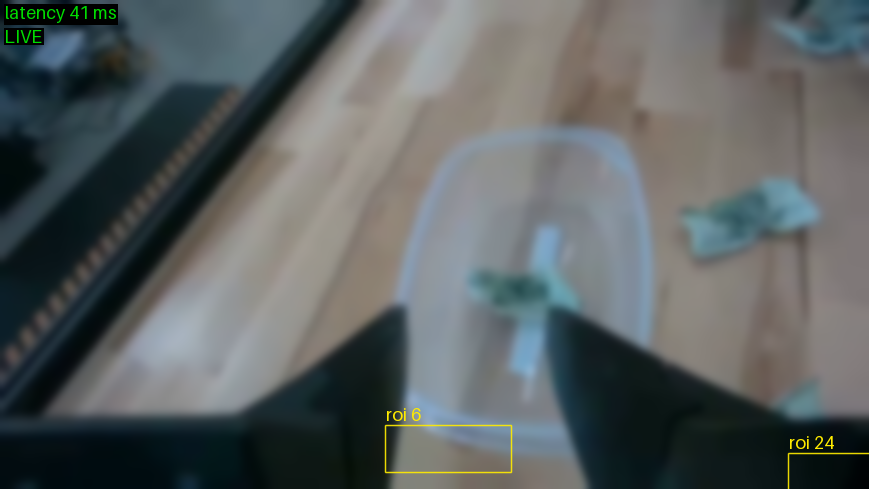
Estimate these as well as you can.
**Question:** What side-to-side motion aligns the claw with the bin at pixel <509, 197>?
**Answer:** right: 1.2 in

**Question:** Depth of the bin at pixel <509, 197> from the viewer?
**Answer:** ~10.1 in

